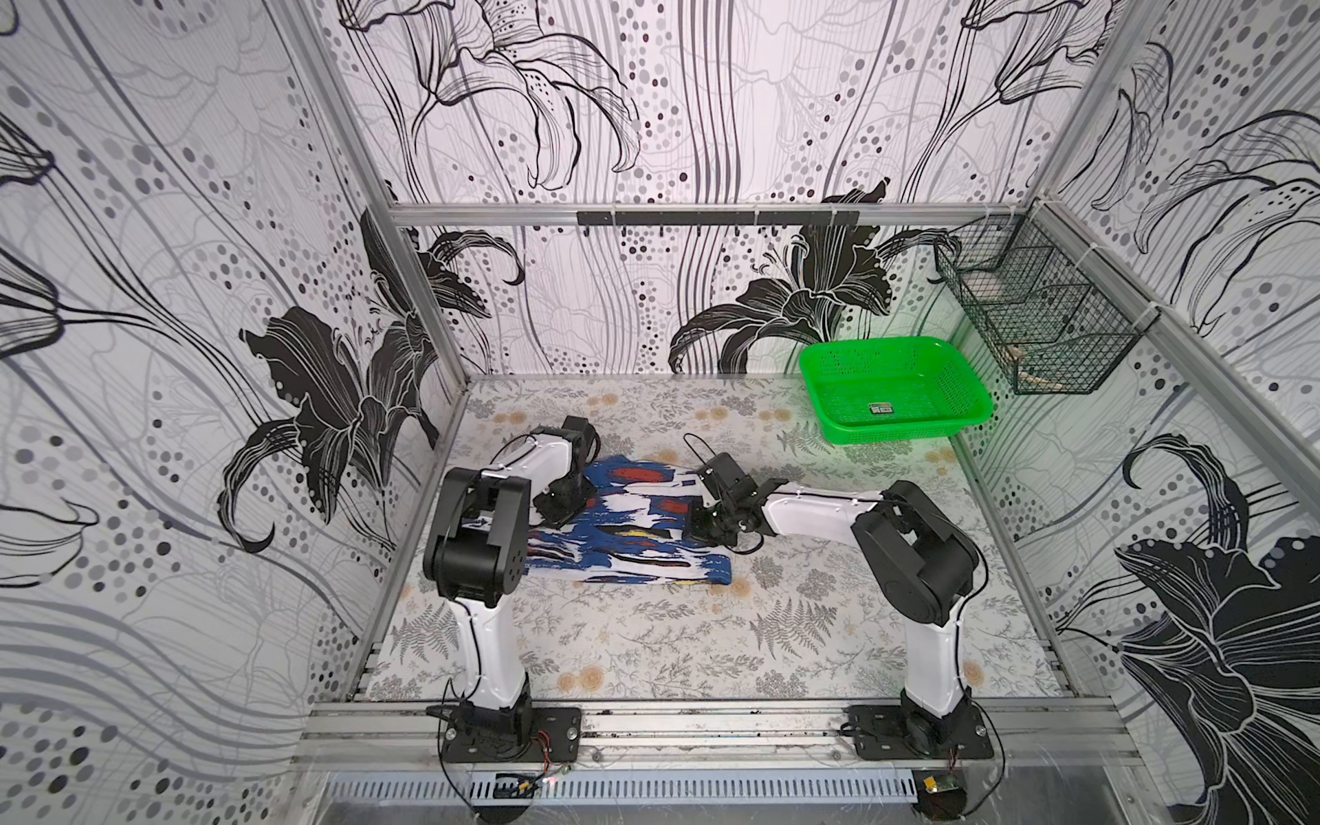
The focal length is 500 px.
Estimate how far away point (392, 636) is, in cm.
85.5
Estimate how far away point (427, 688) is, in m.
0.806
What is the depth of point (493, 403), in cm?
119.3
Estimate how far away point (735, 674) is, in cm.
81.1
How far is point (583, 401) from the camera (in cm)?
119.3
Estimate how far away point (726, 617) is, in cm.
87.0
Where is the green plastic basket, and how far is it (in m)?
(857, 395), 1.185 m
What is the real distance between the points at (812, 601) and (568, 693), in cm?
43.5
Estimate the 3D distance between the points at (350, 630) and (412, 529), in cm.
21.6
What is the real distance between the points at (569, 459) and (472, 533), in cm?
20.3
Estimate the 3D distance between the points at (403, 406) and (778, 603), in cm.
82.8
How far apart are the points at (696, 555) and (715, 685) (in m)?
0.215
